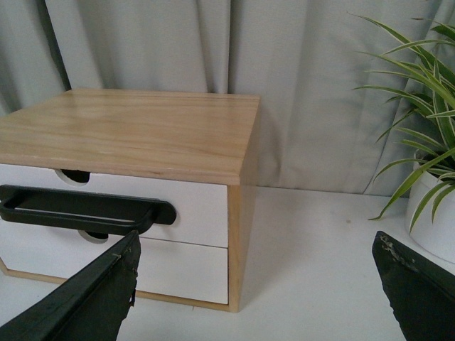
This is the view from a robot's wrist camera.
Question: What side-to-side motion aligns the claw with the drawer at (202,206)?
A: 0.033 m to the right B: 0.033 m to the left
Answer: B: 0.033 m to the left

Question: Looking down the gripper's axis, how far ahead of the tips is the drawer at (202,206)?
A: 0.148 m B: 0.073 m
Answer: A: 0.148 m

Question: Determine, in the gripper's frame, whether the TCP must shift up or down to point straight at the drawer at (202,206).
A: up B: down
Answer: B: down

